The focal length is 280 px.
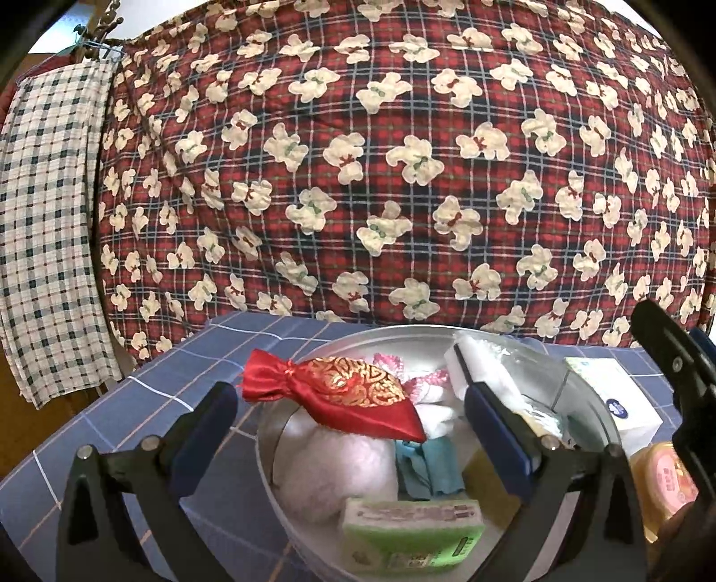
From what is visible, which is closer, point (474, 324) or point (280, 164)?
point (280, 164)

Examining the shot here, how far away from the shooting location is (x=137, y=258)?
1.694ft

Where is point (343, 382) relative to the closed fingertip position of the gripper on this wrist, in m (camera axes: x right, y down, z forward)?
(-0.004, 0.009, 0.025)

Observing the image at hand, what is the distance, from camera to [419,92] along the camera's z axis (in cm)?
28.4

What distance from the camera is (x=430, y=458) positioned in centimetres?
16.4

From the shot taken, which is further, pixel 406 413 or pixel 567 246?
pixel 567 246

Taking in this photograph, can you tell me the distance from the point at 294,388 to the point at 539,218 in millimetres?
385

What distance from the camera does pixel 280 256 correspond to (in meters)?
0.429

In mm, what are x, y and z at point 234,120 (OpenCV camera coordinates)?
(-194, -312, 350)

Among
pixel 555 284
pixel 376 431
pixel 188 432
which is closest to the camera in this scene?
pixel 188 432

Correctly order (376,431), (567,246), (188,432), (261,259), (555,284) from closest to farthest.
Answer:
(188,432)
(376,431)
(567,246)
(555,284)
(261,259)

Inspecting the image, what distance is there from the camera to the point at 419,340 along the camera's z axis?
289 mm

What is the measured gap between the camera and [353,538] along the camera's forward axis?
9.0cm

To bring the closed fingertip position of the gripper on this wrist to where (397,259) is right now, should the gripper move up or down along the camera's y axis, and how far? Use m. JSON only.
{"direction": "up", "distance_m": 0.101}

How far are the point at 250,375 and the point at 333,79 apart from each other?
1.352 ft

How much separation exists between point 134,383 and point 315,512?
0.931 feet

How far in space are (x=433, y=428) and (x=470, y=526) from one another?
0.287 ft

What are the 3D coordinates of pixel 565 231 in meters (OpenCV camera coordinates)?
(0.324, -0.113, 0.305)

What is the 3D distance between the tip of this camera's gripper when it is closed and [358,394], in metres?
0.023

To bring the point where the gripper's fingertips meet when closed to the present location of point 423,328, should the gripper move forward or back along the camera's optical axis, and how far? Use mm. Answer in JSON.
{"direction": "forward", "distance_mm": 157}

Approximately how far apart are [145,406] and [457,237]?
441 millimetres

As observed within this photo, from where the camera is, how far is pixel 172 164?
407 millimetres

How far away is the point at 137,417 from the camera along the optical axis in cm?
20.0

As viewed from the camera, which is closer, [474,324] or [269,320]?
[474,324]

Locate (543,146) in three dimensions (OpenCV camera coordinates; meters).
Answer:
(0.275, -0.227, 0.264)

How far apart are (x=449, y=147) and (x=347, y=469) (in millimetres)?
373

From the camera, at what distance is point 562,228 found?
12.00 inches
